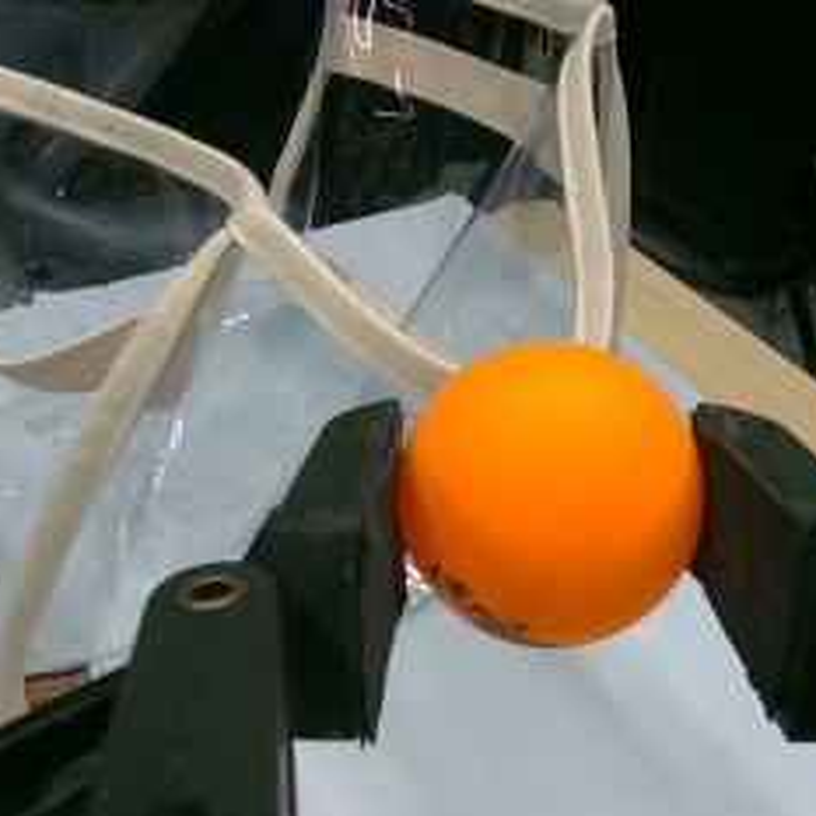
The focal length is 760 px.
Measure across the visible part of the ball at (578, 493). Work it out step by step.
True size ≈ 3.2 cm
Edge pixels: (400, 493), (702, 493)
Size in the image = 702 - 400 = 302 px
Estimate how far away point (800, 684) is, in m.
0.071
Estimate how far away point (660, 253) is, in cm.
168.2
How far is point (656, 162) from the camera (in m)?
1.588
